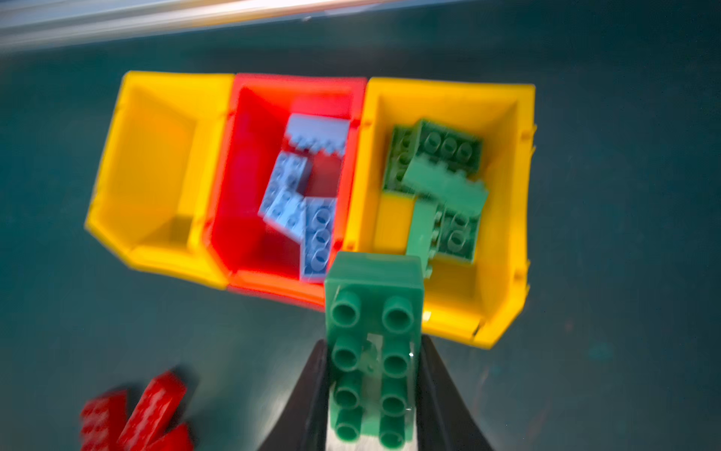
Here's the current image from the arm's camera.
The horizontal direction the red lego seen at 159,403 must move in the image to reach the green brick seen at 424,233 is right.
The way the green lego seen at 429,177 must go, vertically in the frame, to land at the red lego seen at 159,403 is down.
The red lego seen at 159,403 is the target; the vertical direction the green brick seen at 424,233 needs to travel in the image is down.
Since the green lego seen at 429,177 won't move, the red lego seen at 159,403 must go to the right in the image to meet it.
